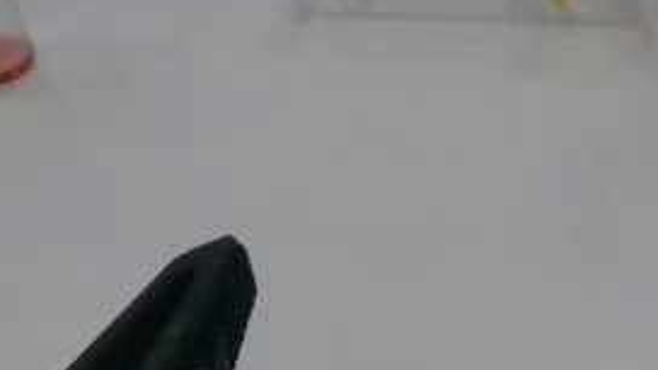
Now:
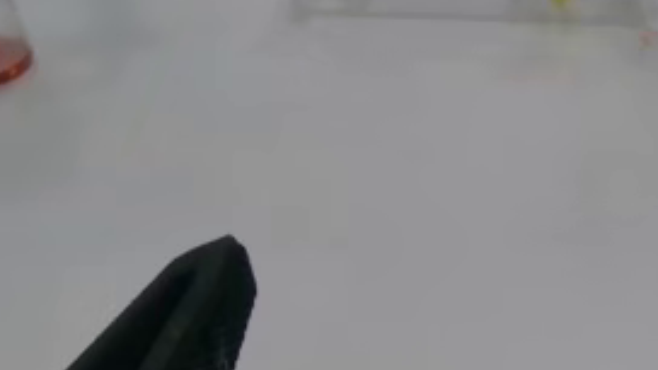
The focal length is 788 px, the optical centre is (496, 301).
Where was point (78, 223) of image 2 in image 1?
[80, 224]
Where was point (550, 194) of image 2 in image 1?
[551, 195]
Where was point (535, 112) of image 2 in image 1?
[537, 113]
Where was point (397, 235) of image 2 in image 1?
[399, 236]
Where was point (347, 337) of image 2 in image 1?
[349, 337]
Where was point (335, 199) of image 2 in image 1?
[336, 200]
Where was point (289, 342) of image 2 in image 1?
[291, 342]
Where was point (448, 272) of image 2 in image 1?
[450, 272]
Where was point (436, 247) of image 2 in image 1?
[438, 248]
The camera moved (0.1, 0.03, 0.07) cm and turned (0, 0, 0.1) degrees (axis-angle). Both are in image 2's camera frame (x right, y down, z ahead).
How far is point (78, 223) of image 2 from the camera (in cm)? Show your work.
Match in image 1: (80, 224)
Lens distortion: small
Without the rotation = (80, 224) rotated by (0, 0, -0.1) degrees = (80, 225)
Shift in x = 80 − 78 = 2 px, too small to triangulate
Depth ≈ 35.8 cm
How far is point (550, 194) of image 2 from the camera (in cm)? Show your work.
Match in image 1: (551, 195)
Lens distortion: small
Without the rotation = (551, 195) rotated by (0, 0, -0.1) degrees = (551, 195)
Shift in x = 551 − 550 = 1 px, too small to triangulate
Depth ≈ 38.5 cm
